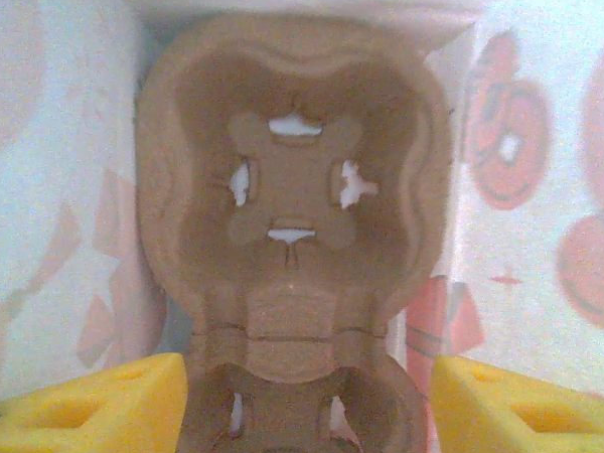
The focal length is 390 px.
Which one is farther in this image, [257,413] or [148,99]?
[257,413]

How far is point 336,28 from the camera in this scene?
12.5 centimetres

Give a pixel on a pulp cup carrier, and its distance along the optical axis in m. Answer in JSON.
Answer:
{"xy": [293, 182], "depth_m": 0.177}

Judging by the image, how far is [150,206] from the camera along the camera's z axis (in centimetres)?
13.2

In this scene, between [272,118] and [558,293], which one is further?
[272,118]

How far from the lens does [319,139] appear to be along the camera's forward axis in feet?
0.573

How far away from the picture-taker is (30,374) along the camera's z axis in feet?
0.263

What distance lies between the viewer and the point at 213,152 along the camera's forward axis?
0.158 m

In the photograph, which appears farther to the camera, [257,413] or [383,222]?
[257,413]

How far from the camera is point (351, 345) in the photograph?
14.7cm

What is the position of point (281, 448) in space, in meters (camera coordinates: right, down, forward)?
(-0.010, 0.109, 0.190)

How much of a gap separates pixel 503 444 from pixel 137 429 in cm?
6.2

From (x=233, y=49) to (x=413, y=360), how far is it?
5.13 inches

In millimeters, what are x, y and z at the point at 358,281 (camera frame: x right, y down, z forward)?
(22, 21, 149)

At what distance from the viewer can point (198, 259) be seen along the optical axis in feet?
0.484

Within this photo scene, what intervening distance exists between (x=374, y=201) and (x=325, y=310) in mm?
48

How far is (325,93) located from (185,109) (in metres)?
0.050

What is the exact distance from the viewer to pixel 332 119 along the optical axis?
0.165 m
